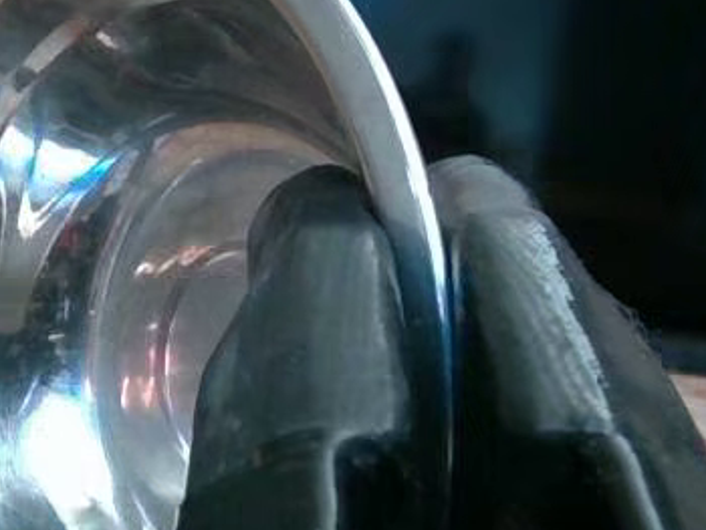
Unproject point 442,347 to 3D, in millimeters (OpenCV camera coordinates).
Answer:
(7, 7, 70)

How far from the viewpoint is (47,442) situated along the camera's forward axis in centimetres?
15.9

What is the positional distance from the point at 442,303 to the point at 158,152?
0.09 meters

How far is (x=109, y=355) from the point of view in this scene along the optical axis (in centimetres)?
15.7

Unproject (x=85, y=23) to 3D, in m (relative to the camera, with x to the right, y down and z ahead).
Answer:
(-0.046, -0.041, 0.131)

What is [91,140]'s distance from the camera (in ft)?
0.49

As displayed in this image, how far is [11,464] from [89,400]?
0.02m

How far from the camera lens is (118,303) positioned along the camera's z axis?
156 mm

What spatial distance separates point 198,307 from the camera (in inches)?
5.85

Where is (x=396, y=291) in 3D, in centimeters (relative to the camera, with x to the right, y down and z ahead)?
(0.3, 0.2, 6.7)

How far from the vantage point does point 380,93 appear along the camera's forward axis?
0.08 meters

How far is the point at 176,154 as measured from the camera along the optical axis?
5.75 inches

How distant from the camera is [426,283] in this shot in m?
0.07

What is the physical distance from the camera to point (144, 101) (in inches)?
5.62
